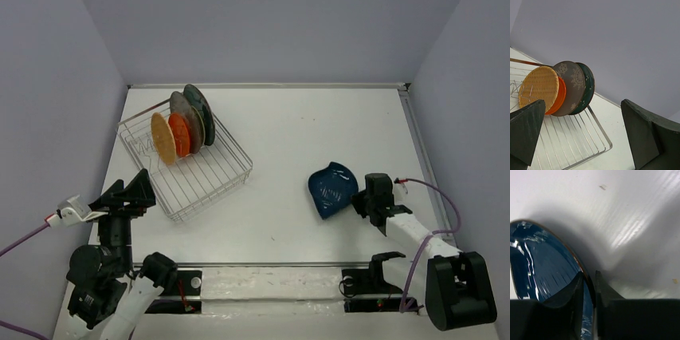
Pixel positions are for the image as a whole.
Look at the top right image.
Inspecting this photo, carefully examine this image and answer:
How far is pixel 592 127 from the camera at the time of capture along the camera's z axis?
64.2 centimetres

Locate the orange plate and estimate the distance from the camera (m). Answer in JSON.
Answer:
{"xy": [560, 97], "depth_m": 0.476}

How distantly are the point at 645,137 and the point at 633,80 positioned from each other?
0.811m

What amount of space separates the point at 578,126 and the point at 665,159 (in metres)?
0.544

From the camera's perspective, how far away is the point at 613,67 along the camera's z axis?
813 mm

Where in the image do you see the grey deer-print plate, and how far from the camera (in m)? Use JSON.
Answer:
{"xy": [571, 83], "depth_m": 0.508}

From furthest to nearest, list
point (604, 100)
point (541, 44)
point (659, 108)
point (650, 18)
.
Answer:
point (659, 108) → point (604, 100) → point (541, 44) → point (650, 18)

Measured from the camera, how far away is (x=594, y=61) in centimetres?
79.0

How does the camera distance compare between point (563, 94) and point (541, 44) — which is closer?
point (563, 94)

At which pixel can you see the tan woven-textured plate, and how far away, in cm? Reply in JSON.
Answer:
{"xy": [539, 86], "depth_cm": 46.2}

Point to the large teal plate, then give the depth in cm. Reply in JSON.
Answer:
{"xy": [589, 85], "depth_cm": 49.2}

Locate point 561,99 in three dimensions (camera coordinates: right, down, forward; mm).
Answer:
(-117, 51, 472)

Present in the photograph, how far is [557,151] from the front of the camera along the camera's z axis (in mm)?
436

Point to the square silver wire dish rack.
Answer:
[601, 129]

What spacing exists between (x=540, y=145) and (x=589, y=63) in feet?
1.674

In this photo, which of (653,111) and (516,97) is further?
(653,111)

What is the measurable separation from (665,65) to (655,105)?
321mm

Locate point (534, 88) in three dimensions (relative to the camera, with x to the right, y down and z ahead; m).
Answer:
(-0.208, 0.012, 0.467)

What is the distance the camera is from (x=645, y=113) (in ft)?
0.335

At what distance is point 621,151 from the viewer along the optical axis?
2.107ft

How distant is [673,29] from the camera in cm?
69.7

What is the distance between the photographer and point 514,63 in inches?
24.30
